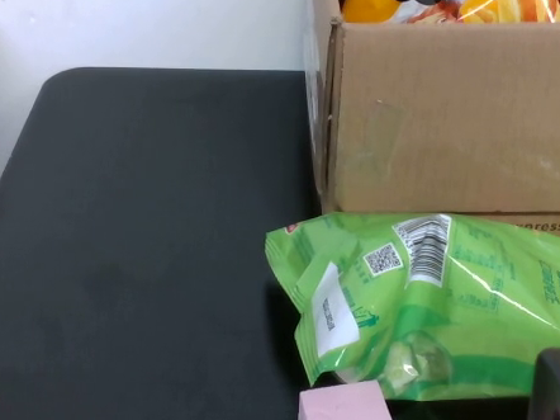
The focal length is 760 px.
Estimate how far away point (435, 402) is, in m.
0.381
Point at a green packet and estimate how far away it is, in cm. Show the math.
Location: (464, 306)
Opposite edges: (483, 218), (483, 397)
Apparent size = 397 − 218 = 179 px
True size ≈ 8.6 cm
Depth = focal length × true size / apparent size = 760 × 8.6 / 179 = 36.5 cm
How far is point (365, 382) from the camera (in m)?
0.349
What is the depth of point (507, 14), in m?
0.436
